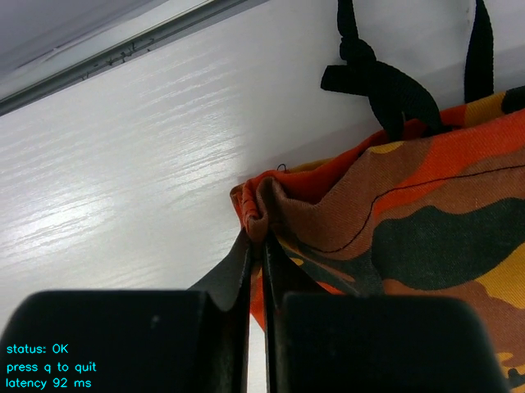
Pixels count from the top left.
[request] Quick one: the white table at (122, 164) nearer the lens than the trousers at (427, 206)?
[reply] No
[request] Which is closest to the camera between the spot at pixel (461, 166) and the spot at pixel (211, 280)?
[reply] spot at pixel (211, 280)
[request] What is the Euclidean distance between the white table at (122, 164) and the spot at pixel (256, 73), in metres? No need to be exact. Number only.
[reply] 0.07
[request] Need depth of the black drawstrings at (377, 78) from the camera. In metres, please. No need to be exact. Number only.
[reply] 0.12
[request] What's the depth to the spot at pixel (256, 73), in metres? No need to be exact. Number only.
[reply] 0.13
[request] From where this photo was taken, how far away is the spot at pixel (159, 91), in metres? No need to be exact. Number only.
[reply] 0.13
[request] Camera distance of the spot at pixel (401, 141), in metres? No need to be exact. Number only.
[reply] 0.12
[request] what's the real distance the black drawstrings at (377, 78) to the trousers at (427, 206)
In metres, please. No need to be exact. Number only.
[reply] 0.05
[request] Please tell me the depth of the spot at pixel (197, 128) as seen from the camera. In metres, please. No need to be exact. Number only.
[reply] 0.14
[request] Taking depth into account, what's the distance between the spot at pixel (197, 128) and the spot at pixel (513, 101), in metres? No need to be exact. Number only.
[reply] 0.12
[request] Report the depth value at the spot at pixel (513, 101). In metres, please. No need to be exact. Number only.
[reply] 0.11
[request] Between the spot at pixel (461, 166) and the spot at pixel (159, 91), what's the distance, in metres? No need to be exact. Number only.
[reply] 0.12
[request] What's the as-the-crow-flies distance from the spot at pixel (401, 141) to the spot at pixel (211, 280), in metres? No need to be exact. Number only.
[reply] 0.08
